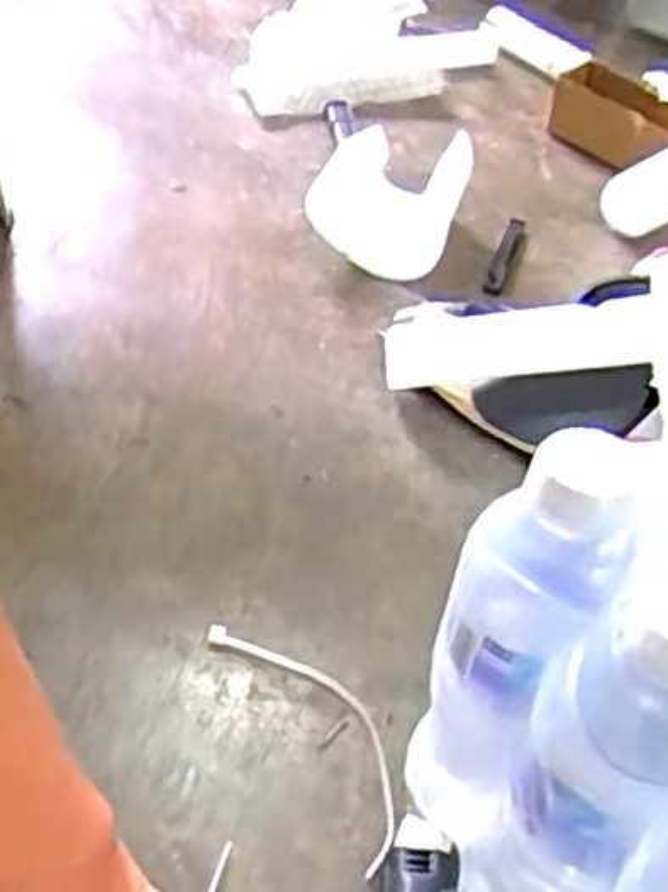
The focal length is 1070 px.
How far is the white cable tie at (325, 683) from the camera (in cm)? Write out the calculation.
Edges: (212, 624), (377, 872)
Physical size ≈ 14.3 cm
Size in the image = √((377 - 212)² + (872 - 624)²) = 298 px
Distance = focal length · physical size / size in the image = 1070 · 14.3 / 298 = 51.3 cm
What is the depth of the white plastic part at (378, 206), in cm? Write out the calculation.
Edges: (304, 199), (462, 199)
Physical size ≈ 12.4 cm
Size in the image = 462 - 304 = 158 px
Distance = focal length · physical size / size in the image = 1070 · 12.4 / 158 = 84.0 cm
